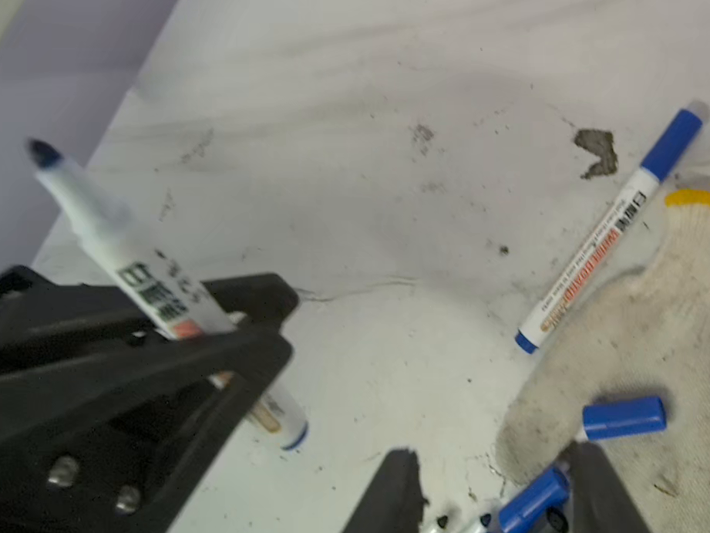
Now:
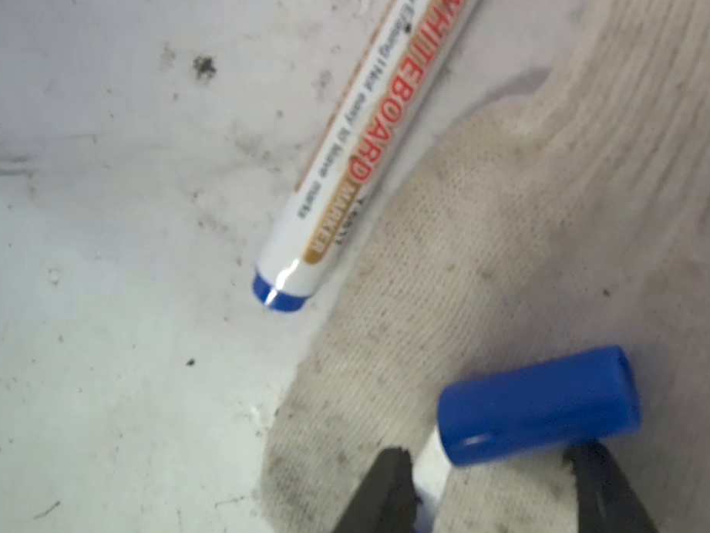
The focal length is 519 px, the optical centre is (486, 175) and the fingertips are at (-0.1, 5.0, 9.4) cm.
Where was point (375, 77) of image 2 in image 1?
[580, 260]
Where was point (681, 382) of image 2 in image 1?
[690, 395]
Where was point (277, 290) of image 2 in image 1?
[528, 340]
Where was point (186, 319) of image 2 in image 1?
[471, 359]
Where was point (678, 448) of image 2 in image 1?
[689, 428]
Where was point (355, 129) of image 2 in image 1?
[569, 279]
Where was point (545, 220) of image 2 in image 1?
[640, 324]
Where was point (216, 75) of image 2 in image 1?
[508, 254]
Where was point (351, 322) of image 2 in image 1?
[552, 362]
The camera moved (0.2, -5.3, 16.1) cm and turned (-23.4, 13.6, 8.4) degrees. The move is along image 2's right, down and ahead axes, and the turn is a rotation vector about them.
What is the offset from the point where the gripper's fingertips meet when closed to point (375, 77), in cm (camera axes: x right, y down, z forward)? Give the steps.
Match in image 1: (580, 260)
Lens distortion: small
Without the rotation = (580, 260) rotated by (23.4, -13.6, -8.4) degrees = (451, 39)
Parallax in x = 451 - 375 = 76 px
Pixels from centre = 451 - 486 = -35 px
Depth = (focal length * move right - pixels from centre * move ahead) / parallax = (519 * 0.2 - (-35) * 16.1) / 76 = (103.8 - (-563.5)) / 76 = 667.3 / 76 = 8.8 cm
Right of the camera ~ -1.9 cm
Down from the camera ~ -1.5 cm
Offset = (right, down, depth) - fingertips = (-1.9, -1.5, 8.8) - (-0.1, 5.0, 9.4) = (-1.8, -6.5, -0.6) cm
Between the fingers? no
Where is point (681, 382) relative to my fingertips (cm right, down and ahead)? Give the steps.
Match in image 1: (690, 395)
Lens distortion: small
Without the rotation = (690, 395) rotated by (23.4, -13.6, -8.4) degrees = (559, 146)
Parallax in y = 146 - 382 = -236 px
Pixels from centre = 146 - 175 = -29 px
Depth = (focal length * move down - pixels from centre * move ahead) / parallax = (519 * (-5.3) - (-29) * 16.1) / (-236) = (-2750.7 - (-466.9)) / (-236) = -2283.8 / (-236) = 9.7 cm
Right of the camera ~ 3.6 cm
Down from the camera ~ 3.6 cm
Offset = (right, down, depth) - fingertips = (3.6, 3.6, 9.7) - (-0.1, 5.0, 9.4) = (3.7, -1.4, 0.3) cm
Between the fingers? maybe
